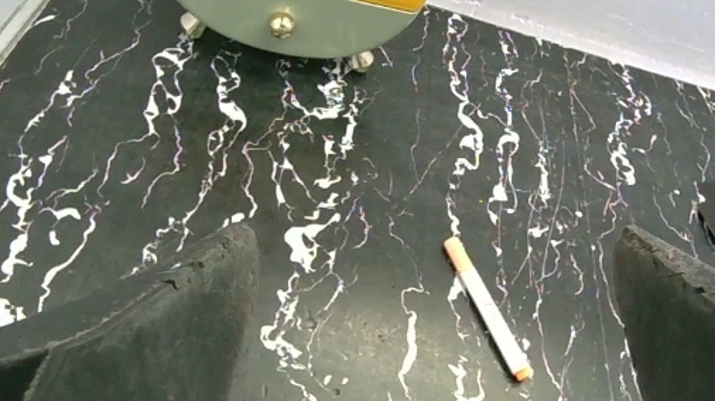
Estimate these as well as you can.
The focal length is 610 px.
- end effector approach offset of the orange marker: 13.5 centimeters
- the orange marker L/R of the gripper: right
